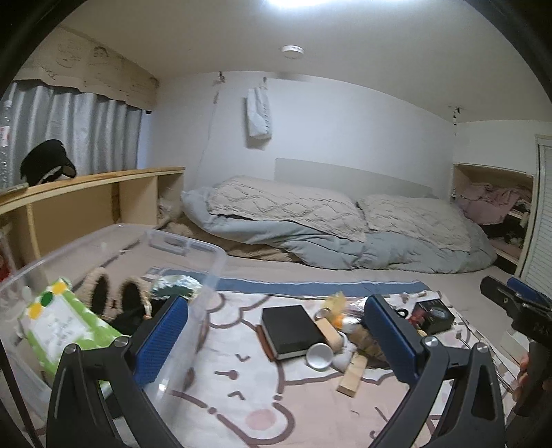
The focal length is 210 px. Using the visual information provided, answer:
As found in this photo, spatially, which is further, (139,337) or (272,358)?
(272,358)

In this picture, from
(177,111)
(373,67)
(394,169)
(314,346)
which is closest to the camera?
(314,346)

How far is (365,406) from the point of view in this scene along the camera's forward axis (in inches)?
9.60

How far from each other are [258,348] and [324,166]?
1.103 m

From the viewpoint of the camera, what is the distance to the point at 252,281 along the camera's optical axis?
65.3 cm

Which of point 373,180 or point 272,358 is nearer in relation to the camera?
point 272,358

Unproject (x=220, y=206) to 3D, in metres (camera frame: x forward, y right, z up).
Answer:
(0.846, -0.221, 0.120)

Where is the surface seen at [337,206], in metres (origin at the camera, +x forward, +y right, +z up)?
(0.892, 0.278, 0.126)

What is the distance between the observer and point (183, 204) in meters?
0.770

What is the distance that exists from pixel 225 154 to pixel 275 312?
3.408ft

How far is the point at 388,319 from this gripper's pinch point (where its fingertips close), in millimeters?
72

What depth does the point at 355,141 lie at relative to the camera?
1164mm

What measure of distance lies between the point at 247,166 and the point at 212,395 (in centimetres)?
116.4

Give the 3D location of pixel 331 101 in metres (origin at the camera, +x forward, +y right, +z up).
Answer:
(1.085, 0.351, 0.830)

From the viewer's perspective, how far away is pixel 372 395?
0.871 feet

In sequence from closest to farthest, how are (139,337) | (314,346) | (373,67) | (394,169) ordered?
(139,337), (314,346), (373,67), (394,169)

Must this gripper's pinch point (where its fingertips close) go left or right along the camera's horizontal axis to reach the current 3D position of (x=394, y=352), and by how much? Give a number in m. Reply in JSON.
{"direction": "right", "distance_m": 0.052}

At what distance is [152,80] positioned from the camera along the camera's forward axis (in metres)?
0.928

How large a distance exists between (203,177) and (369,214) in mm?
974

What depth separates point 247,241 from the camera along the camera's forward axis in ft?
2.688

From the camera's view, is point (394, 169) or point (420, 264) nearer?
point (420, 264)

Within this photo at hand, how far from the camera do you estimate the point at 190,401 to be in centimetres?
24.1

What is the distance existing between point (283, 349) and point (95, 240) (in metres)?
0.410

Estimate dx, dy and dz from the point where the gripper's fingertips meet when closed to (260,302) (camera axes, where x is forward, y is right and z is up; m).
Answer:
(0.393, -0.035, -0.136)

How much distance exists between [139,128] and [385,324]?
4.870ft

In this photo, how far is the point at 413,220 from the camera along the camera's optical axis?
0.895m

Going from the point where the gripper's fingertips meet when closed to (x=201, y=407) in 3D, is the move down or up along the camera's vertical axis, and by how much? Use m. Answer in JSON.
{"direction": "down", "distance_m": 0.235}
